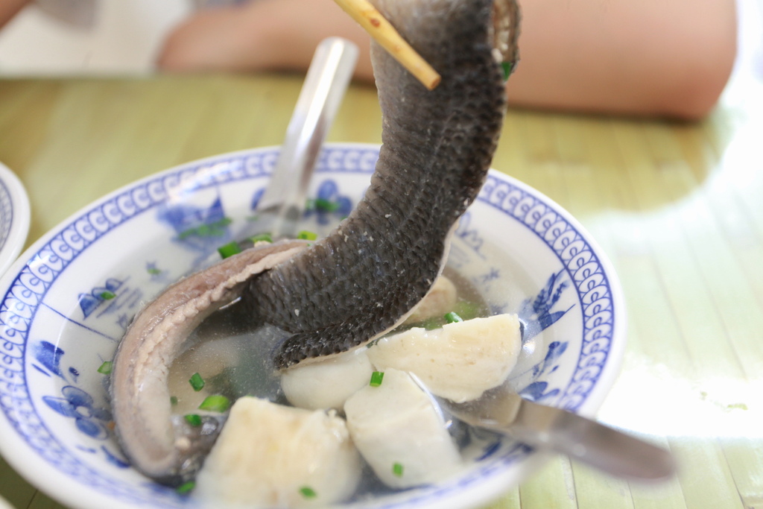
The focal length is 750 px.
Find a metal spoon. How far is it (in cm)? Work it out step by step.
Pixel: (562, 434)
Endpoints: (413, 378), (674, 470)
Size in pixels = sqrt((674 - 413)**2 + (470 - 378)**2) = 277 px
Physical size ~ 7.9 cm
Depth = focal length * physical size / size in pixels = 750 * 7.9 / 277 = 21.4 cm
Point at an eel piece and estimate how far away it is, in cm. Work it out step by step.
Pixel: (156, 355)
Endpoints: (133, 466), (246, 250)
Size in pixels = sqrt((246 - 133)**2 + (466 - 250)**2) = 244 px
Physical size ~ 8.9 cm
Depth = focal length * physical size / size in pixels = 750 * 8.9 / 244 = 27.4 cm
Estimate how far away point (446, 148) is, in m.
0.244
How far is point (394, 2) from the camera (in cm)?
23.6
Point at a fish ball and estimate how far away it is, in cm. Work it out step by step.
Pixel: (454, 355)
Endpoints: (371, 360), (518, 351)
Size in pixels = sqrt((518 - 371)**2 + (360 - 351)**2) = 147 px
Physical size ~ 5.5 cm
Depth = focal length * physical size / size in pixels = 750 * 5.5 / 147 = 28.1 cm
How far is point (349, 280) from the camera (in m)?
0.284
